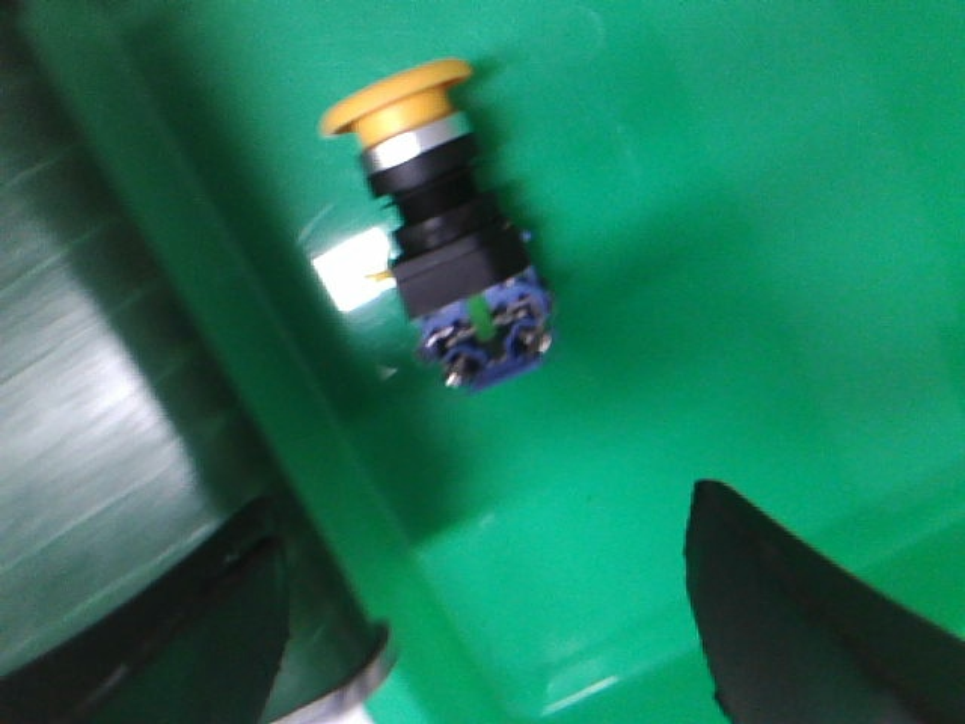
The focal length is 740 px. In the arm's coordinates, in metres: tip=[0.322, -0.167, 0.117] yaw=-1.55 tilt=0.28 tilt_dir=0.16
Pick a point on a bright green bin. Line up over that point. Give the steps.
Bright green bin: at (709, 272)
Spot straight below the gripper: (503, 421)
Offset right in the picture ≈ 0.062 m
Offset up in the picture ≈ 0.043 m
Picture right, in the arm's axes = (cos(yaw), sin(yaw)) = (cos(-1.55), sin(-1.55)) = (0.021, -1.000)
Picture up, in the arm's axes = (-sin(yaw), cos(yaw)) = (1.000, 0.021)
Move = offset right × picture right + offset up × picture up = 0.062 × (0.021, -1.000) + 0.043 × (1.000, 0.021) = (0.044, -0.061) m
Target = tip + move = (0.322, -0.167) + (0.044, -0.061) = (0.366, -0.228) m
Distance to move = √(0.044² + (-0.061)²) = 0.075 m
Lined up before moving (within 0.02 m)? 0.075 ≥ 0.02, so no
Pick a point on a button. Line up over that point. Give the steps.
Button: at (438, 240)
Spot straight below the gripper: (503, 421)
Offset right in the picture ≈ -0.014 m
Offset up in the picture ≈ 0.052 m
Picture right, in the arm's axes = (cos(yaw), sin(yaw)) = (cos(-1.55), sin(-1.55)) = (0.021, -1.000)
Picture up, in the arm's axes = (-sin(yaw), cos(yaw)) = (1.000, 0.021)
Move = offset right × picture right + offset up × picture up = -0.014 × (0.021, -1.000) + 0.052 × (1.000, 0.021) = (0.052, 0.015) m
Target = tip + move = (0.322, -0.167) + (0.052, 0.015) = (0.374, -0.152) m
Distance to move = √(0.052² + 0.015²) = 0.054 m
Lined up before moving (within 0.02 m)? 0.054 ≥ 0.02, so no
